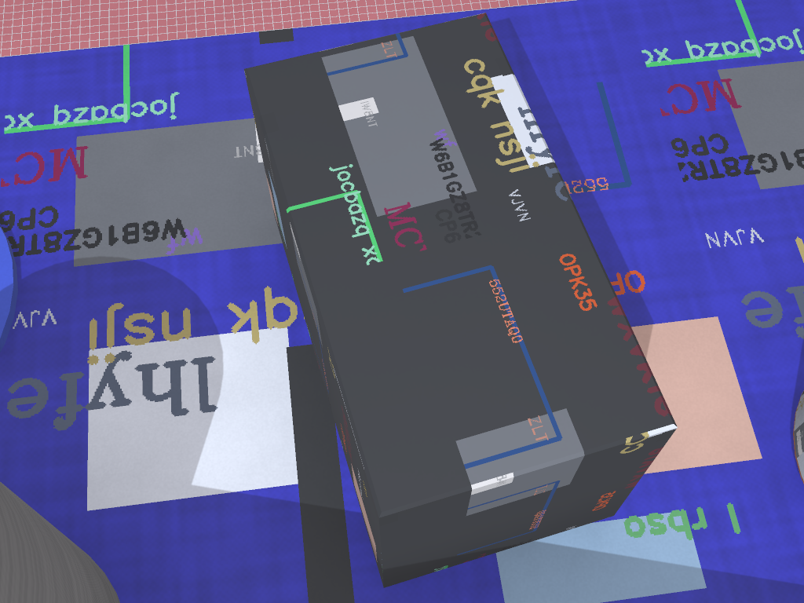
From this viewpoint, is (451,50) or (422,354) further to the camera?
(451,50)

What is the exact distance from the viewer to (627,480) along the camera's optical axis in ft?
0.80

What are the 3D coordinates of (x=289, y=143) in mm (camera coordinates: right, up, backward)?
(-28, 40, -246)

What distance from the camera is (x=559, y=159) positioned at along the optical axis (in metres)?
0.33

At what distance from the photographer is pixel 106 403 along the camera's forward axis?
11.47 inches

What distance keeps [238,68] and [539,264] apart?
0.551 ft

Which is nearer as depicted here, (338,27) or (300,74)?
(300,74)

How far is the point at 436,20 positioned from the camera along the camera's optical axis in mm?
361

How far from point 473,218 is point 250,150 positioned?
12.4cm

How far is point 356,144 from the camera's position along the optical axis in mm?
246

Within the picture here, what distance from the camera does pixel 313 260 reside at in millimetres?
230

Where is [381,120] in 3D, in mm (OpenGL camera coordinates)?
(-5, 46, -249)

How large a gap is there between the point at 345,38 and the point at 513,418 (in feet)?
0.64

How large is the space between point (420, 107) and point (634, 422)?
0.10 metres

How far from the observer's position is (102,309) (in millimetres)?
306

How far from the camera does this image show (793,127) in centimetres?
33.9

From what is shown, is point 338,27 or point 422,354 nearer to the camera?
point 422,354
